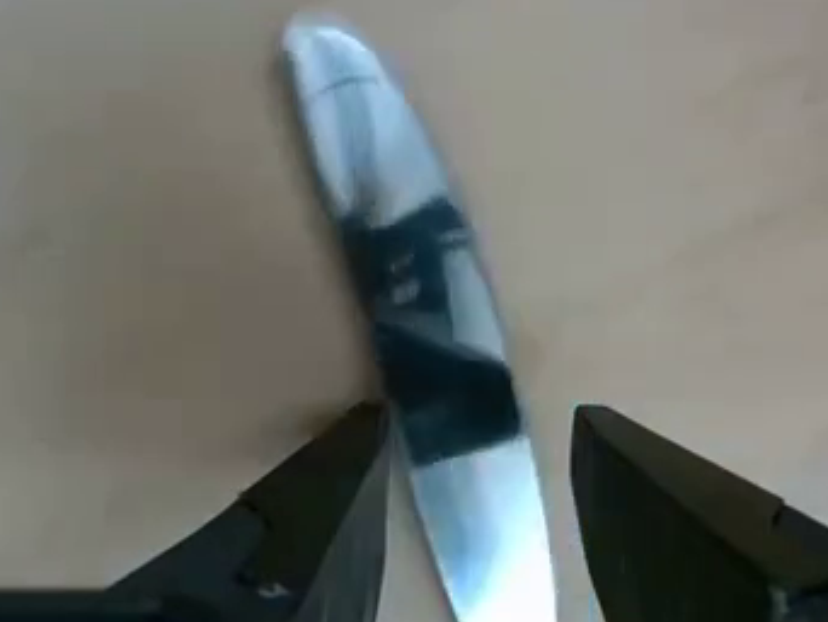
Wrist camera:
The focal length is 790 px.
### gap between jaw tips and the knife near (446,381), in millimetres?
8

